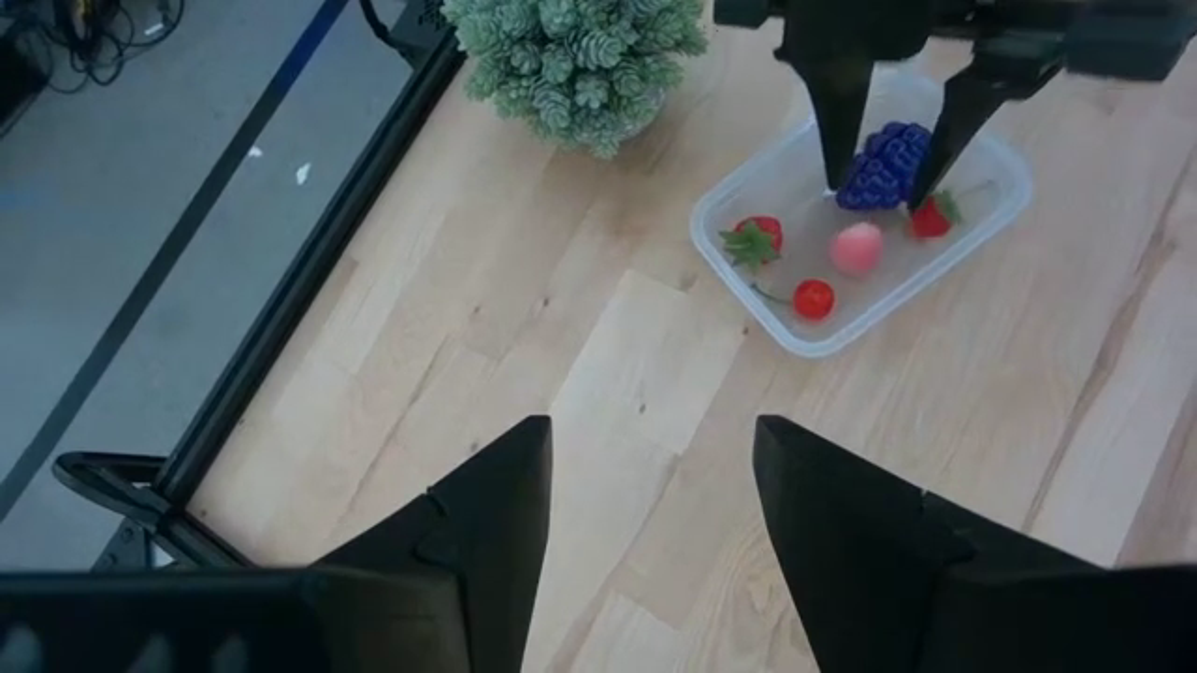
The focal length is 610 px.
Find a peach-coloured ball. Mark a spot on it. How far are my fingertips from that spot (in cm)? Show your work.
Where the fingertips would meet: at (659, 448), depth: about 11.0 cm
Peach-coloured ball: at (857, 242), depth: about 36.9 cm
Ahead = object depth - fingertip depth = 36.9 - 11.0 = 25.9 cm
Right of the fingertips: about 14.6 cm
Down from the fingertips: about -8.0 cm
Straight-line distance = sqrt(ahead^2 + right^2 + down^2) = sqrt(25.9^2 + 14.6^2 + (-8.0)^2) = 30.8 cm
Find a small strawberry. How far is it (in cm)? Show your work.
Position in the image: (754, 240)
Opposite edges: (744, 222), (766, 263)
Apparent size = sqrt((766 - 744)^2 + (263 - 222)^2) = 47 px
True size: about 3.0 cm
Depth = focal length * true size / apparent size = 610 * 3.0 / 47 = 38.9 cm
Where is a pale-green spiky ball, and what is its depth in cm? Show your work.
Position in the image: (575, 68)
Opposite edges: (470, 78), (679, 78)
Apparent size = 679 - 470 = 209 px
True size: about 12.7 cm
Depth = focal length * true size / apparent size = 610 * 12.7 / 209 = 37.1 cm
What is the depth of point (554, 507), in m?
0.395
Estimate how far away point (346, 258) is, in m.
0.467
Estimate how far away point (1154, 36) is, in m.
0.199
